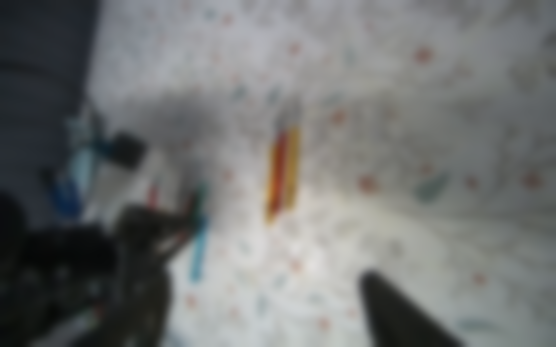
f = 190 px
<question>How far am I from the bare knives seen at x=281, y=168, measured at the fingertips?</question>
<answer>Around 15.3 cm.</answer>
